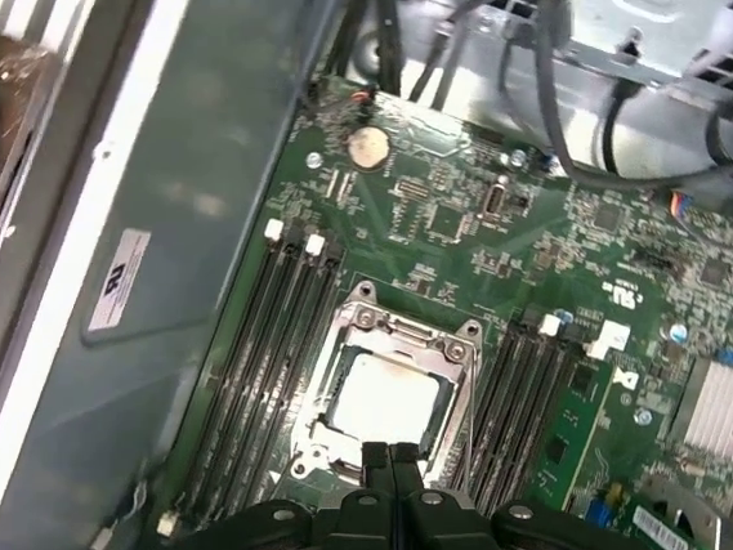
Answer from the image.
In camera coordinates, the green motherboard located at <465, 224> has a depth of 25.3 centimetres.
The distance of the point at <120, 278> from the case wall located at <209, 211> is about 5.7 centimetres.
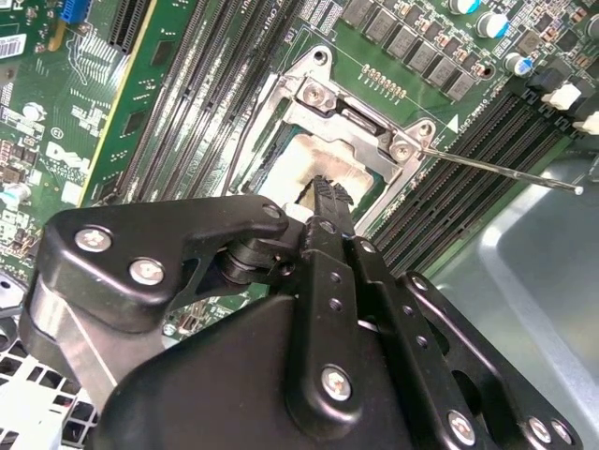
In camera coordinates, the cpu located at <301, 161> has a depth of 16.4 centimetres.
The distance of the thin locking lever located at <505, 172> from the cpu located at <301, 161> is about 9.4 centimetres.
